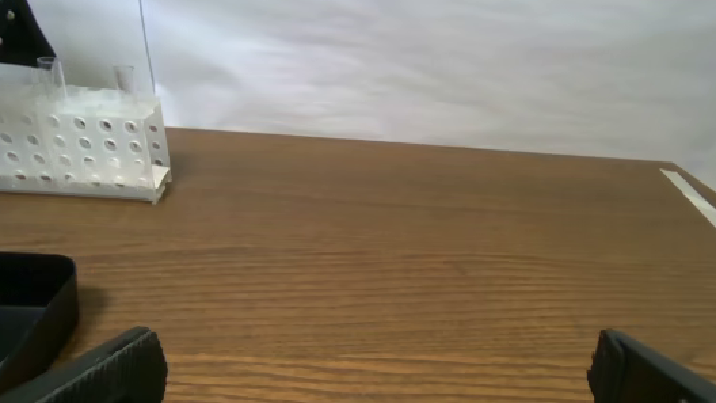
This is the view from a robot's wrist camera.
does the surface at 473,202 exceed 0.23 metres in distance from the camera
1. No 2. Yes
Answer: 2. Yes
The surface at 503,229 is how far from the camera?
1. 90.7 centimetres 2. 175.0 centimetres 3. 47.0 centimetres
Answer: 3. 47.0 centimetres
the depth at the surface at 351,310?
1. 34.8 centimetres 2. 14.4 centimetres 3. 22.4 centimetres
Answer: 1. 34.8 centimetres
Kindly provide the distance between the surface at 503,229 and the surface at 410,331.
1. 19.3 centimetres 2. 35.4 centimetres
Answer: 1. 19.3 centimetres
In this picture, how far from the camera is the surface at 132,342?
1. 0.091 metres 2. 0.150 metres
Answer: 1. 0.091 metres
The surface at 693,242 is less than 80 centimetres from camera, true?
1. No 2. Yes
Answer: 2. Yes
